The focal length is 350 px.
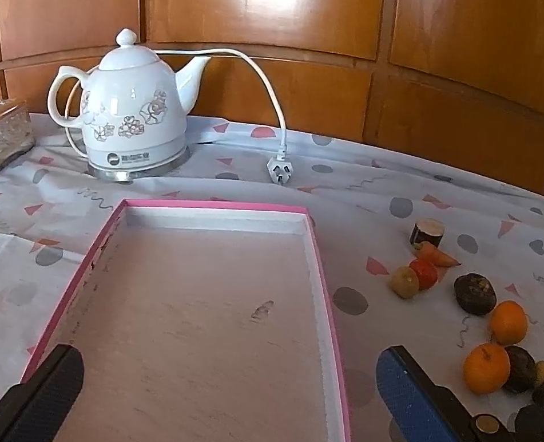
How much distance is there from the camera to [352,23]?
0.462 m

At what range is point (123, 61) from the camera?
1.281ft

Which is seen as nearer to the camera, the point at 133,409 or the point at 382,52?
the point at 133,409

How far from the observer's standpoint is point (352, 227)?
381 millimetres

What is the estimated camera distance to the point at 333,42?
0.482 metres

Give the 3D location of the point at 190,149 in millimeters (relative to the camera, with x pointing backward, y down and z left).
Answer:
(-530, -112, 125)

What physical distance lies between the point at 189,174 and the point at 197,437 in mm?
349

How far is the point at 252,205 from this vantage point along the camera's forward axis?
1.147 feet

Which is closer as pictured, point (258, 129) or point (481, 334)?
point (481, 334)

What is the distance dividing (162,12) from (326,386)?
57.0 cm

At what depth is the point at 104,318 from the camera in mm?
240

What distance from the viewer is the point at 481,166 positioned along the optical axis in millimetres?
536

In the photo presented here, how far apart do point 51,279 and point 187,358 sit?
0.157 meters

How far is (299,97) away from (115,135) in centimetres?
28.9

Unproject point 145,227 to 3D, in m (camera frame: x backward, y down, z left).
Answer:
(-0.345, 0.006, 0.129)

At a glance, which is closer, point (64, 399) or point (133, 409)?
point (64, 399)

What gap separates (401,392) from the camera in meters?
0.087

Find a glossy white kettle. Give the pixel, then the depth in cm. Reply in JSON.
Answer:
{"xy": [132, 113], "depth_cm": 39.6}

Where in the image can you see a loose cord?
(273, 96)
